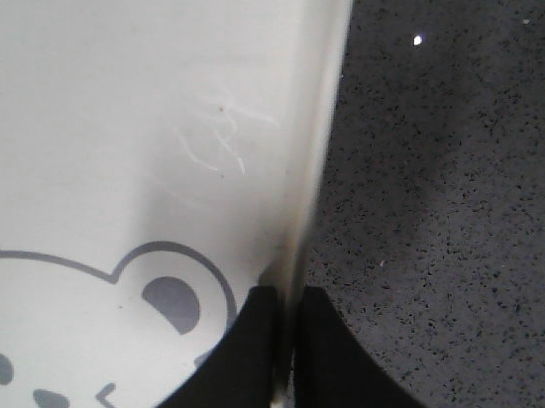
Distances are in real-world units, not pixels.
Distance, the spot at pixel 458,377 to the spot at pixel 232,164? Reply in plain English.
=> 21.5 cm
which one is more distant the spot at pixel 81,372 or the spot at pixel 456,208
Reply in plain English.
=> The farther one is the spot at pixel 456,208.
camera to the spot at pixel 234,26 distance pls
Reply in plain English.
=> Somewhere near 11.6 cm.
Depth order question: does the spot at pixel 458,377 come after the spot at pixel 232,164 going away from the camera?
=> yes
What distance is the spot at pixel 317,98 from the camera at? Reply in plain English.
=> Around 12.3 cm.
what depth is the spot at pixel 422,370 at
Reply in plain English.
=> The camera is 27.9 cm from the spot at pixel 422,370.
